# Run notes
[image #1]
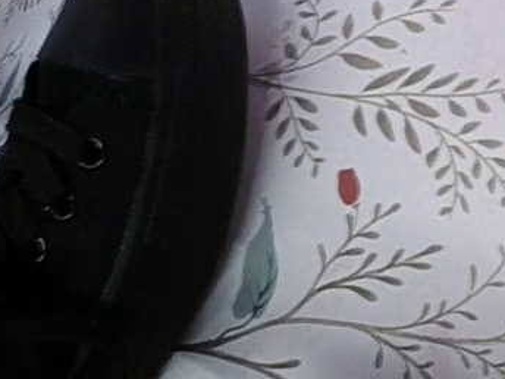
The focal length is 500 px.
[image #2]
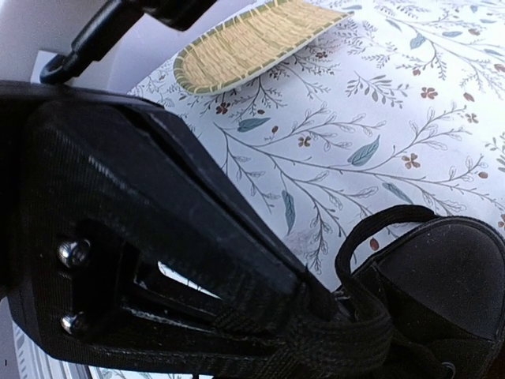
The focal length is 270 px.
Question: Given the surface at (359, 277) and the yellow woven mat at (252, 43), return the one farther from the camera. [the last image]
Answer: yellow woven mat at (252, 43)

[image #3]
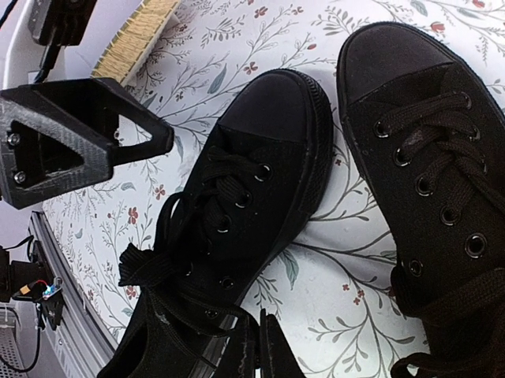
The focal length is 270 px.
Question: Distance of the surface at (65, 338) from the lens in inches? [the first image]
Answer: 4.3

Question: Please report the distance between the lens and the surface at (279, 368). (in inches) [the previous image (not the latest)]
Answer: 2.2

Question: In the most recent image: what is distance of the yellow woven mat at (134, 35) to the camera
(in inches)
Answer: 14.1

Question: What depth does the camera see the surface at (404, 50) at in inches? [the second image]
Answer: 9.0

